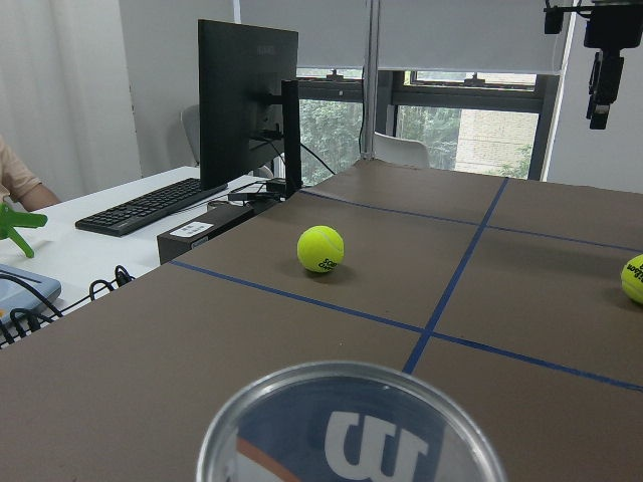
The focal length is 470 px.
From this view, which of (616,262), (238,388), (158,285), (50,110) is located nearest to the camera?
(238,388)

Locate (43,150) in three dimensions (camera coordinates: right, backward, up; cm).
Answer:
(-138.9, -232.7, 46.5)

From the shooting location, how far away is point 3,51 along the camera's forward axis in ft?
7.128

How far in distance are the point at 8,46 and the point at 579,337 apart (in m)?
2.594

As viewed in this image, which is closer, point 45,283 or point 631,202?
point 45,283

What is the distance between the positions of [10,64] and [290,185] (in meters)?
1.861

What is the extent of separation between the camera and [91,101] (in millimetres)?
2150

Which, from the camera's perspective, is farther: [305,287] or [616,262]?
[616,262]

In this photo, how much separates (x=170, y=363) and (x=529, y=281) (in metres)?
0.497

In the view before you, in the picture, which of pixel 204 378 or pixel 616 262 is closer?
pixel 204 378

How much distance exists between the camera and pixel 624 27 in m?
0.636

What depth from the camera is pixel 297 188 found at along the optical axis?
1.170 metres

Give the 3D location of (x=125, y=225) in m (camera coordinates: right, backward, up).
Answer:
(-0.455, -1.081, 0.041)

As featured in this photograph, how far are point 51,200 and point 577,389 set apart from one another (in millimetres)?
1679

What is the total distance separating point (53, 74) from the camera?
2.152 m

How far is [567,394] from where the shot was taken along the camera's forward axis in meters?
0.453

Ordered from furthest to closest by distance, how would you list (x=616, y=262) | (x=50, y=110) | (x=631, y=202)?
(x=50, y=110) > (x=631, y=202) > (x=616, y=262)

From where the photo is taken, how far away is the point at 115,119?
214.6 cm

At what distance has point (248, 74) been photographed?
1.012 metres

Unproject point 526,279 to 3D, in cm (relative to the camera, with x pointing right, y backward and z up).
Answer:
(29.8, -67.6, -5.3)

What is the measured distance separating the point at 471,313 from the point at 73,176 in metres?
2.299

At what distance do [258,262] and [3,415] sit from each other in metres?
0.374

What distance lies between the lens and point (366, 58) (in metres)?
1.243
